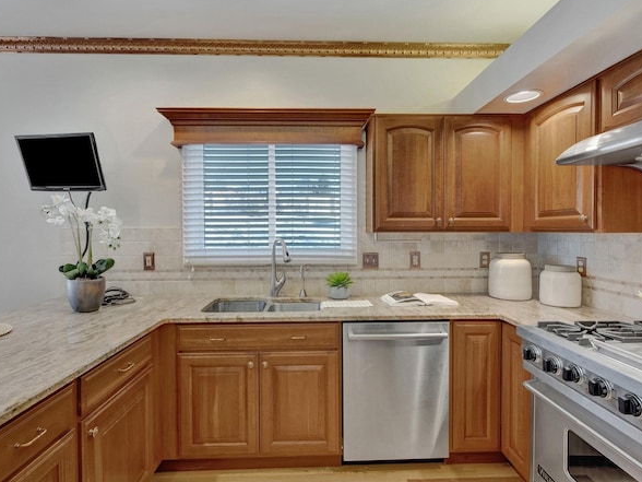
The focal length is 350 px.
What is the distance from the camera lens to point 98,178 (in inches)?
89.9

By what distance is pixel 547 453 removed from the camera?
1.50 meters

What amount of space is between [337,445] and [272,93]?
7.85ft

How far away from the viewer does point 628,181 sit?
1739mm

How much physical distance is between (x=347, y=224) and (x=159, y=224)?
1.41 meters

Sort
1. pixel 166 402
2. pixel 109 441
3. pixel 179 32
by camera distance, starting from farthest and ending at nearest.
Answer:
pixel 179 32 → pixel 166 402 → pixel 109 441

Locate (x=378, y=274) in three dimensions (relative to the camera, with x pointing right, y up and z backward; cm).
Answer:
(43, -26, -265)

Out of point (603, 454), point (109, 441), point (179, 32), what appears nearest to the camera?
point (603, 454)

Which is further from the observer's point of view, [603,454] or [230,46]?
[230,46]

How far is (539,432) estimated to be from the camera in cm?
155

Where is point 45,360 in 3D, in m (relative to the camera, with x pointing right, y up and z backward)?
(-1.01, -0.44, -1.27)

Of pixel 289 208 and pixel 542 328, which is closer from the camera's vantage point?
pixel 542 328

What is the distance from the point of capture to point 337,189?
2634mm

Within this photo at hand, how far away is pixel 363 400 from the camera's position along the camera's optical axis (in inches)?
79.1

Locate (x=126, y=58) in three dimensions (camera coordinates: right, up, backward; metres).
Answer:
(-1.43, 1.34, -2.52)

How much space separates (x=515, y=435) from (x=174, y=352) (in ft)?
6.35

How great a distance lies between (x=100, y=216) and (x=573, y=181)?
265 centimetres

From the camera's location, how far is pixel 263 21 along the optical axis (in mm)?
2291

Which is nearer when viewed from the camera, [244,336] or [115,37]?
[244,336]

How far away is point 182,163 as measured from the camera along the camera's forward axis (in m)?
2.54

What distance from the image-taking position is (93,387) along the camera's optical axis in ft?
4.27

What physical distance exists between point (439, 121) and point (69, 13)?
2513 millimetres

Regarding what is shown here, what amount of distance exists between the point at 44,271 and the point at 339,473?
2.46 meters
